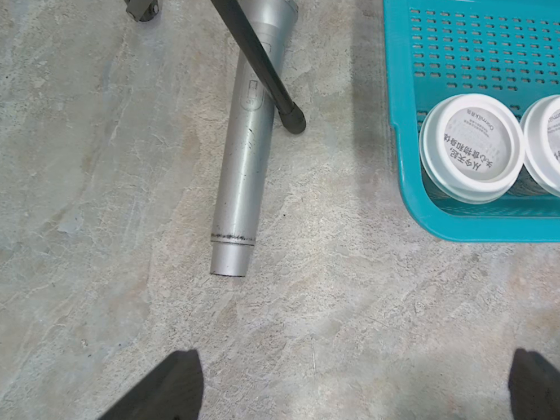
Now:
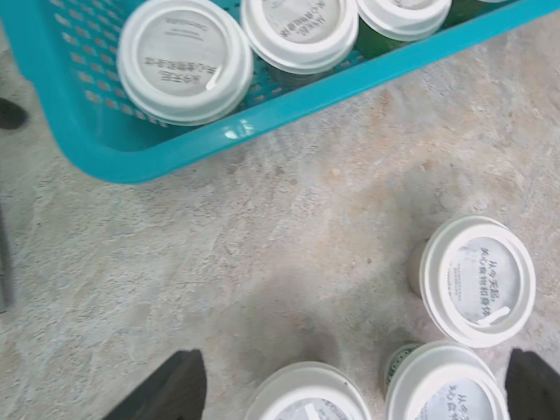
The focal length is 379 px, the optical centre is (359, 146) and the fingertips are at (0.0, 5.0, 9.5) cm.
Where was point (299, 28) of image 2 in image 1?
out of view
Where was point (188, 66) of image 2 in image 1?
[473, 153]
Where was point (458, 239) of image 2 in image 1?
out of view
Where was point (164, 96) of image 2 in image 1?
[454, 170]
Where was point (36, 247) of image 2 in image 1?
[276, 233]
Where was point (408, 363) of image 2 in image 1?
out of view
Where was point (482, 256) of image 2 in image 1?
out of view
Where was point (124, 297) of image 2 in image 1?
[324, 307]
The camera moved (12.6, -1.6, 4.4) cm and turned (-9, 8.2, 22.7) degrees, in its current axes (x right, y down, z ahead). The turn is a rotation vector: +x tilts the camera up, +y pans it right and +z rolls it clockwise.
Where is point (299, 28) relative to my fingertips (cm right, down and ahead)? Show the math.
Same point in image 1: out of view, so can't triangulate
Depth ≈ 23.1 cm
Right of the camera ≈ -3.6 cm
Down from the camera ≈ -6.7 cm
From the fingertips = (right, down, depth) - fingertips = (-3.6, -6.7, 23.1) - (0.0, 5.0, 9.5) = (-3.6, -11.7, 13.6) cm
Is that point where the fingertips would close? no
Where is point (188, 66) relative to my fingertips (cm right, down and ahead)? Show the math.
Same point in image 1: (473, 153)
Lens distortion: small
Without the rotation = (473, 153) rotated by (9, -8.2, -22.7) degrees = (401, 62)
Shift in x = 401 - 188 = 213 px
Pixels from centre = 401 - 359 = 42 px
Depth = (focal length · move right - pixels from centre · move ahead) / shift = (379 · 12.6 - 42 · 4.4) / 213 = (4775.4 - 184.8) / 213 = 4590.6 / 213 = 21.6 cm
Right of the camera ≈ -9.7 cm
Down from the camera ≈ -4.3 cm
From the fingertips = (right, down, depth) - fingertips = (-9.7, -4.3, 21.6) - (0.0, 5.0, 9.5) = (-9.7, -9.3, 12.1) cm
Is that point where the fingertips would close? no
